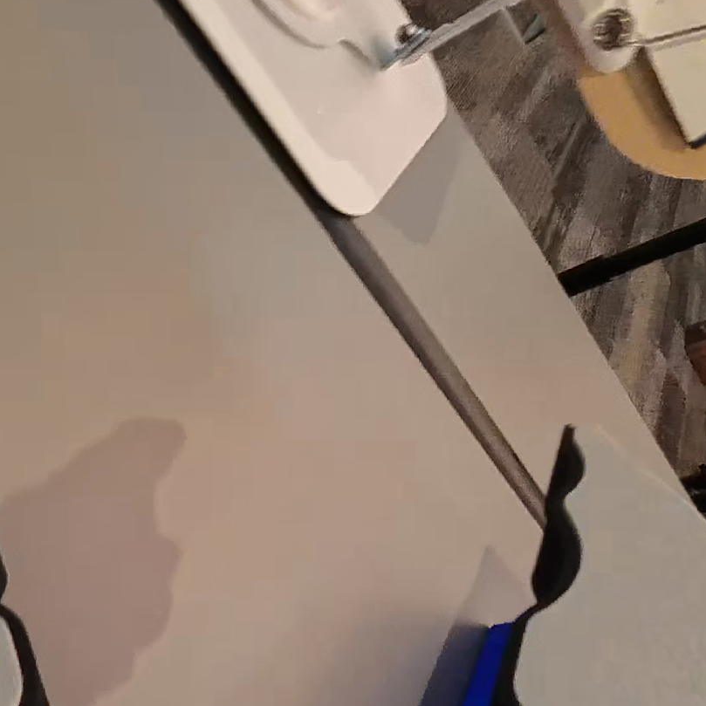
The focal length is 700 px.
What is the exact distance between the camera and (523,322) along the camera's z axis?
46.3 centimetres

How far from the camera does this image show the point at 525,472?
16.26 inches

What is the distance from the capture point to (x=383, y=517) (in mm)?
313

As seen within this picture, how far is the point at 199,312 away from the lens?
271mm

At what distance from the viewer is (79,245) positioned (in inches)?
9.50

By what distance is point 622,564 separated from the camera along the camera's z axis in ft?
0.297

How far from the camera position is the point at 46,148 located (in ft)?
0.801
